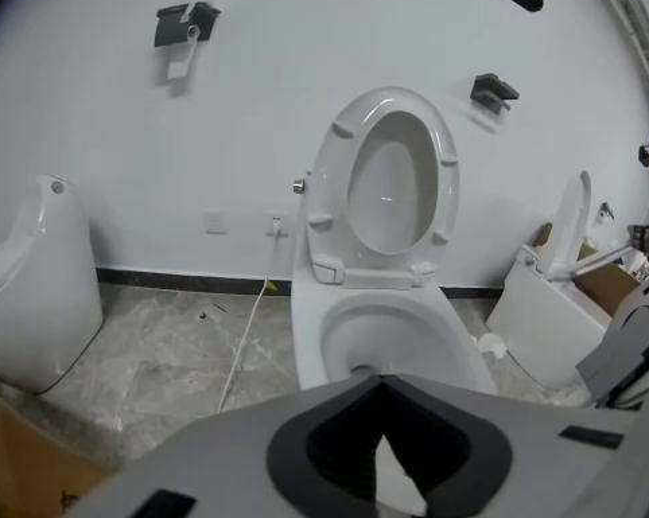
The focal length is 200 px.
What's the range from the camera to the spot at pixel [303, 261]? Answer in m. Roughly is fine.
0.47 m

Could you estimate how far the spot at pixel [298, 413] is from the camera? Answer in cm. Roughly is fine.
7 cm

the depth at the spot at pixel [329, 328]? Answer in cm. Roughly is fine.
39 cm

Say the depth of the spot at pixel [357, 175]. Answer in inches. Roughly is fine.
17 in

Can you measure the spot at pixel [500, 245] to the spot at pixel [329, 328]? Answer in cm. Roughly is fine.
110 cm

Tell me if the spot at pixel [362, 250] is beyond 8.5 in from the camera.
Yes

